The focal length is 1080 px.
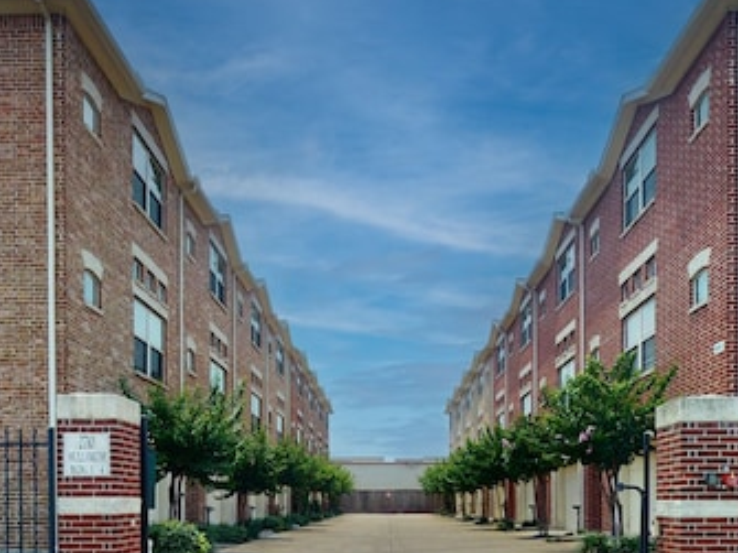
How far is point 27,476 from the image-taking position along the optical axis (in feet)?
58.0

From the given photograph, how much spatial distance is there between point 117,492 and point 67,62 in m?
8.56

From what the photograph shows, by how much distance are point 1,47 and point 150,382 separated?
8.92 m

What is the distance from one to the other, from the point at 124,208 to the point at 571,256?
1642 centimetres

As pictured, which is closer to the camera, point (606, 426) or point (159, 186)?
point (606, 426)

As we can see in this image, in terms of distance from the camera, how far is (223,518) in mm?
35216

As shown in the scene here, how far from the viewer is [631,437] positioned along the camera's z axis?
19510mm

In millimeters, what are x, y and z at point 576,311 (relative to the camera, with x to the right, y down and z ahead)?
(6324, 1081, 33042)

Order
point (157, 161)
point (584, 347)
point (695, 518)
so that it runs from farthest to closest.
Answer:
point (584, 347), point (157, 161), point (695, 518)

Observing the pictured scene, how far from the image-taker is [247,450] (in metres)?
27.7

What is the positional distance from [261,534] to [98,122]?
1696 centimetres

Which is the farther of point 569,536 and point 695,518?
point 569,536

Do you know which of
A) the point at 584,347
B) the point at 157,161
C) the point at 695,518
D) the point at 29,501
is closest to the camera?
the point at 695,518

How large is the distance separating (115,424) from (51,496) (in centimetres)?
111

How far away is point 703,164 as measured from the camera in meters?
18.9

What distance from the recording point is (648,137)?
23613 mm

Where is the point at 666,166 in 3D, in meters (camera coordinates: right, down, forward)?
(5.99, -2.22, 21.85)

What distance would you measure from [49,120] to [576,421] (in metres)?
10.7

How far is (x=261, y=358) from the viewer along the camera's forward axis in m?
47.1

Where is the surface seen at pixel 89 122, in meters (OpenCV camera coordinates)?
(-5.20, -2.86, 20.17)

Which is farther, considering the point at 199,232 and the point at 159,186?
the point at 199,232

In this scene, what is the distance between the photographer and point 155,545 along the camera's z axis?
16917 millimetres

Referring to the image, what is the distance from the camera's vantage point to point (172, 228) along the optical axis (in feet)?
92.4
